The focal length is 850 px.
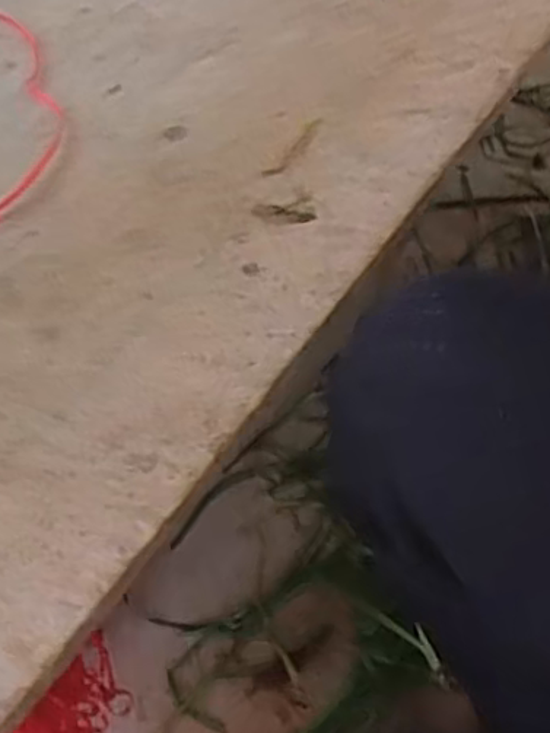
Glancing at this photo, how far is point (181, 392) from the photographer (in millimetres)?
318

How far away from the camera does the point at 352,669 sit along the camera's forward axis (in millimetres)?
614

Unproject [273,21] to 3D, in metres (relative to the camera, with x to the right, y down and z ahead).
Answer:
(-0.001, -0.182, 0.481)

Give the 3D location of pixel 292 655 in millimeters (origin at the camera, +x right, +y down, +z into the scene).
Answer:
(13, 221, 630)

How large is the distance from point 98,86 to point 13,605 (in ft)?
0.917

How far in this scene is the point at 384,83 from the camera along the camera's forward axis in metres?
0.436

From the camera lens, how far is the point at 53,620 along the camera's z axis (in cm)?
26.1

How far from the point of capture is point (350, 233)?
0.371m

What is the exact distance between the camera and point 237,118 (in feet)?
1.389

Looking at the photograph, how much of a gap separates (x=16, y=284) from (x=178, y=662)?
0.377 m

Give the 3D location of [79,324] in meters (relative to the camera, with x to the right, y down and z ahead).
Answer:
(-0.078, -0.015, 0.343)

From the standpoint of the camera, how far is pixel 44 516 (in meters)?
0.285

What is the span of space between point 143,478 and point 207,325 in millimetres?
74

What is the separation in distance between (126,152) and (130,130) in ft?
0.051

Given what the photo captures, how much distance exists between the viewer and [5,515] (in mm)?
287

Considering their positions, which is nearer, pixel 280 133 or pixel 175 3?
pixel 280 133

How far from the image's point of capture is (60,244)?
1.226 feet

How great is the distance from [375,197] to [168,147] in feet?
0.336

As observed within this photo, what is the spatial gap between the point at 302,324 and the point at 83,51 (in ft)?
0.722
